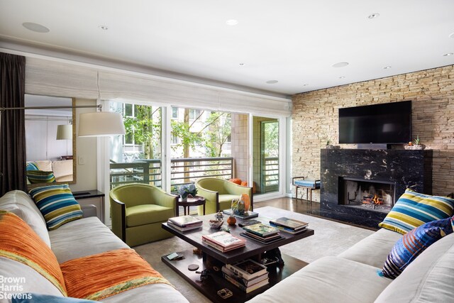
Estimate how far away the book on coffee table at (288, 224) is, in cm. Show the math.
Opposite edges: (272, 219), (305, 227)
Actual size ≈ 32.6 cm
Size in pixels = √((305 − 272)² + (227 − 219)²) = 34 px
Focal length ≈ 270 px
Distance from the camera = focal length × actual size / size in pixels = 270 × 32.6 / 34 = 258.9 cm
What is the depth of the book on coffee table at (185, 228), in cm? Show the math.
Opposite edges: (167, 224), (202, 226)
Actual size ≈ 34.5 cm
Size in pixels = √((202 − 167)² + (226 − 224)²) = 35 px
Distance from the camera = focal length × actual size / size in pixels = 270 × 34.5 / 35 = 266.1 cm
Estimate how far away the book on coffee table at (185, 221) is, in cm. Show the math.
Opposite edges: (167, 220), (202, 221)
Actual size ≈ 35.1 cm
Size in pixels = √((202 − 167)² + (221 − 220)²) = 35 px
Distance from the camera = focal length × actual size / size in pixels = 270 × 35.1 / 35 = 270.8 cm
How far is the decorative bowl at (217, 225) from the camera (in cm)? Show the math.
Opposite edges: (209, 223), (223, 224)
Actual size ≈ 13.6 cm
Size in pixels = √((223 − 209)² + (224 − 223)²) = 14 px
Distance from the camera = focal length × actual size / size in pixels = 270 × 13.6 / 14 = 262.3 cm
